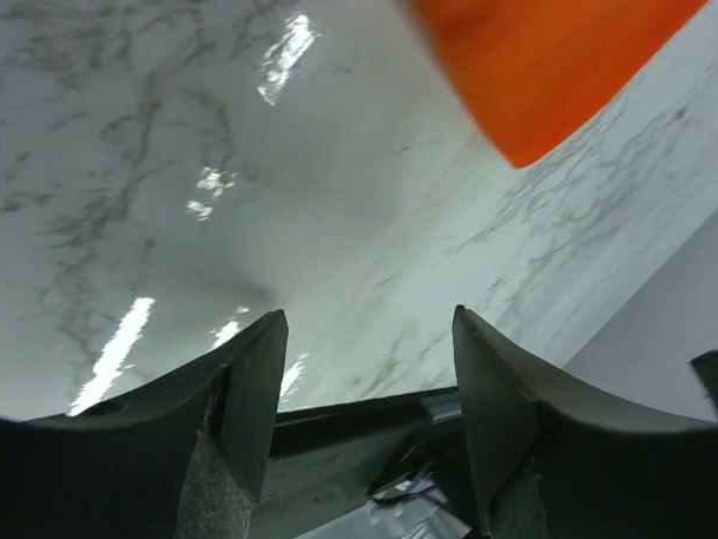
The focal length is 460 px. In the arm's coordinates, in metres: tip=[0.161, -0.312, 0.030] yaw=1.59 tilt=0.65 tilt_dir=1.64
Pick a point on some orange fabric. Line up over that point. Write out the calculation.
Orange fabric: at (535, 54)
Where the gripper would land: (325, 279)
Gap right in the image ≈ 0.063 m
Gap up in the image ≈ 0.068 m
Image right, in the arm's axes = (cos(yaw), sin(yaw)) = (cos(1.59), sin(1.59)) = (-0.019, 1.000)
Image up, in the arm's axes = (-sin(yaw), cos(yaw)) = (-1.000, -0.019)
Move = gap right × image right + gap up × image up = 0.063 × (-0.019, 1.000) + 0.068 × (-1.000, -0.019) = (-0.069, 0.062) m
New position = tip + move = (0.161, -0.312) + (-0.069, 0.062) = (0.092, -0.250) m
Distance to move = √((-0.069)² + 0.062²) = 0.093 m
Lined up before moving (within 0.02 m)? 0.093 ≥ 0.02, so no
